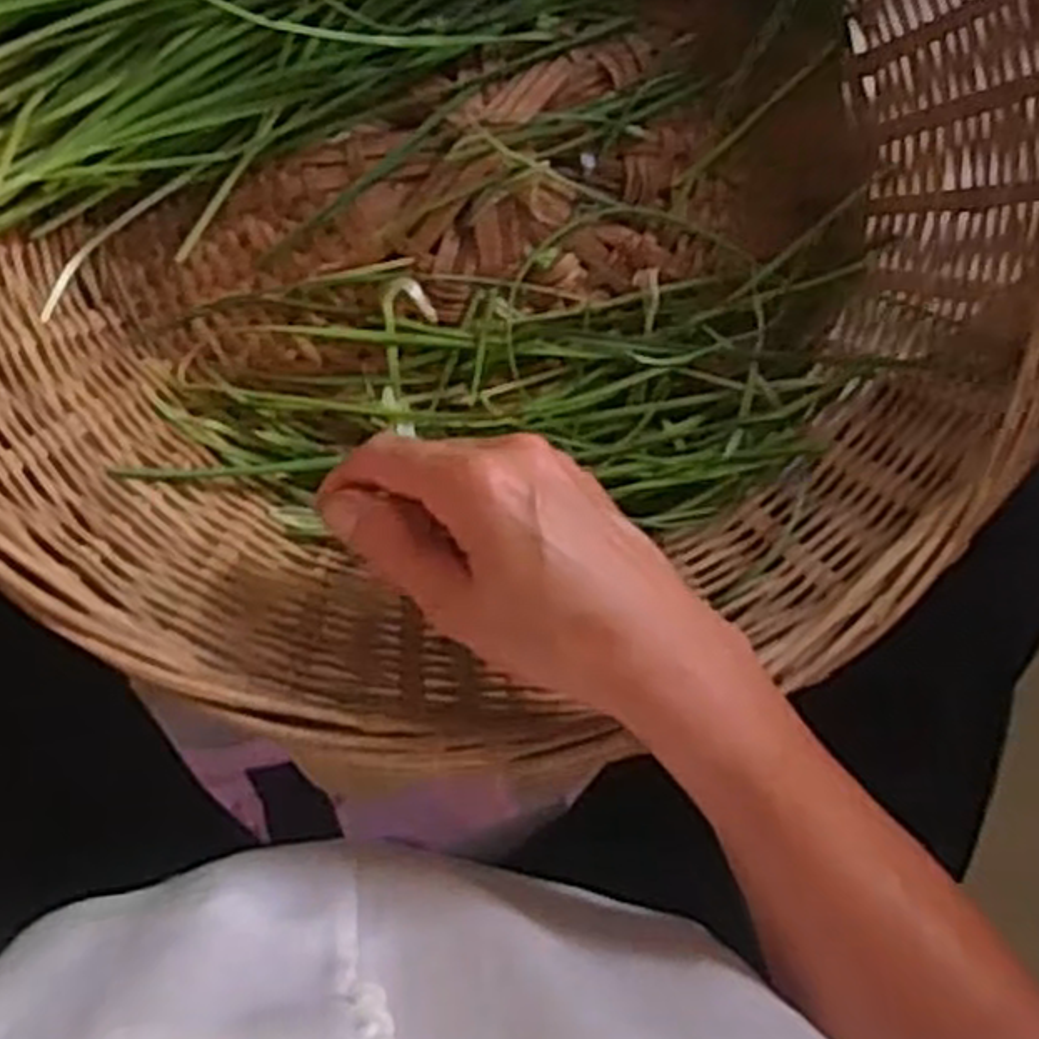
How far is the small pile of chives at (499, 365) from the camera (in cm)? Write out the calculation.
Edge pixels: (167, 391), (862, 386)
Actual size ≈ 29.5 cm
Apparent size = sqrt((862 - 167)^2 + (391 - 386)^2) = 695 px
Focal length ≈ 1220 px
Depth = focal length * actual size / apparent size = 1220 * 29.5 / 695 = 51.8 cm
